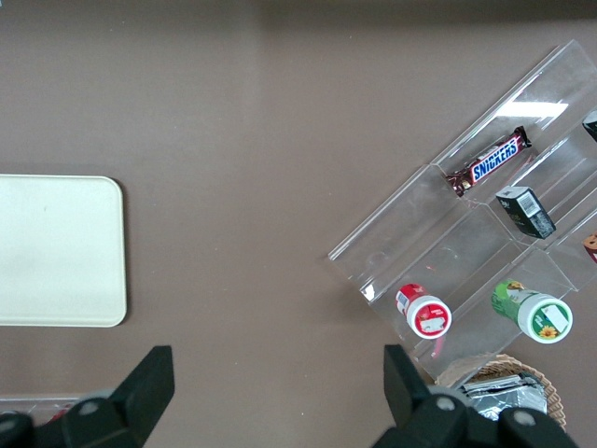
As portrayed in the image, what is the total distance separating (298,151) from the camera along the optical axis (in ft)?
1.99

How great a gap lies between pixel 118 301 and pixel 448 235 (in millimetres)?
566

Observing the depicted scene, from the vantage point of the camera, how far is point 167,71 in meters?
0.59

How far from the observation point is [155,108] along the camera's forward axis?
60.1 centimetres

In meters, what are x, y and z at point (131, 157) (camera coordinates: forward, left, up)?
(0.610, 0.283, 0.105)

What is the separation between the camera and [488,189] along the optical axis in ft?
1.93

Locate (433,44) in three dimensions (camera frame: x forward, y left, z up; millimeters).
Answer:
(585, -203, 278)

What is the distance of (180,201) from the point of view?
617 millimetres

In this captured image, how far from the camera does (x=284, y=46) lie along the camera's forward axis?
584 millimetres

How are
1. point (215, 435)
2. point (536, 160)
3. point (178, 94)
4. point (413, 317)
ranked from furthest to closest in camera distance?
point (215, 435) → point (178, 94) → point (536, 160) → point (413, 317)

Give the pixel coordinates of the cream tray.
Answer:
(56,252)

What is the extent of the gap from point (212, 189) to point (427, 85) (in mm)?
387

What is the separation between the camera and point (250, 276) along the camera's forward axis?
62.9 cm

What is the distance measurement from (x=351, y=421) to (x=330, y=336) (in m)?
0.16

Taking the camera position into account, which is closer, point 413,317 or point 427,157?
point 413,317

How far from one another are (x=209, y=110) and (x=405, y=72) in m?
0.32

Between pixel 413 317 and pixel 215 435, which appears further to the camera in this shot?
pixel 215 435

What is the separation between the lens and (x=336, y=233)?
620mm
